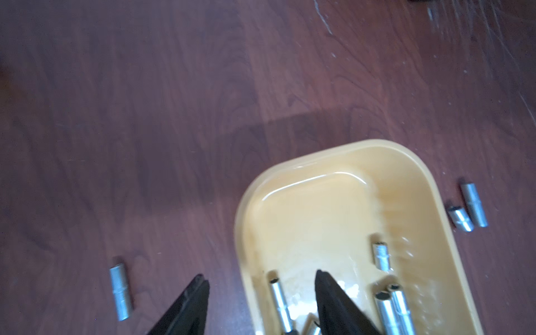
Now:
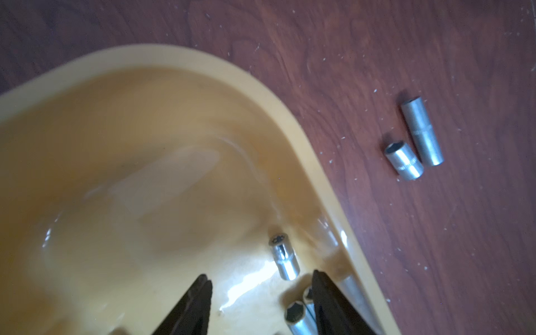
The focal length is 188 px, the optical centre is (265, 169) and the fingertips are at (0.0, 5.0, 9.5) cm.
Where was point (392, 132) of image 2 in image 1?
[452, 200]
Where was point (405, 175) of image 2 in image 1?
[460, 227]
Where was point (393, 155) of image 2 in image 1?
[453, 213]
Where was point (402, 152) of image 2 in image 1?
[459, 212]
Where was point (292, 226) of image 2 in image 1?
[392, 239]
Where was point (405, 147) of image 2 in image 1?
[462, 210]
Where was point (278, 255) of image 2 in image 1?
[379, 251]
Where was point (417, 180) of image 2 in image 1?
[468, 234]
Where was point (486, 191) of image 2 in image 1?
[516, 257]
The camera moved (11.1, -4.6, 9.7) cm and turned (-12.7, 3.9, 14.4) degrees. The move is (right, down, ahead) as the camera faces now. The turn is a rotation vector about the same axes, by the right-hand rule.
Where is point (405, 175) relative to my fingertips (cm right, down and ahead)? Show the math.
Match in image 1: (460, 227)
Lens distortion: small, but non-square pixels can throw off triangulation
Estimated depth ≈ 13.3 cm
Right of the camera = (x − centre x) × depth ÷ focal length = (405 − 265) × 13.3 ÷ 188 = 9.9 cm
Down from the camera = (y − centre y) × depth ÷ focal length = (175 − 169) × 13.3 ÷ 188 = 0.4 cm
Offset = (right, down, depth) − fingertips = (9.9, 0.4, 13.3) − (0.0, 5.0, 9.5) = (9.9, -4.6, 3.8) cm
Would closing now pinch that exact spot? no
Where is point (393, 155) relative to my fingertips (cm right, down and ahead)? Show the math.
Match in image 1: (453, 213)
Lens distortion: small
With the camera's turn undone = (453, 213) rotated by (12.7, -3.9, -14.4) degrees = (429, 126)
Shift in x = 429 − 393 = 36 px
Pixels from centre = 429 − 265 = 164 px
Depth = (focal length × move right − pixels from centre × move ahead) ÷ shift = (188 × 11.1 − 164 × 9.7) ÷ 36 = (2086.8 − 1590.8) ÷ 36 = 496 ÷ 36 = 13.8 cm
Right of the camera = (x − centre x) × depth ÷ focal length = (393 − 265) × 13.8 ÷ 188 = 9.4 cm
Down from the camera = (y − centre y) × depth ÷ focal length = (155 − 169) × 13.8 ÷ 188 = -1.0 cm
Offset = (right, down, depth) − fingertips = (9.4, -1.0, 13.8) − (0.0, 5.0, 9.5) = (9.4, -6.0, 4.3) cm
Would closing now pinch that exact spot? no
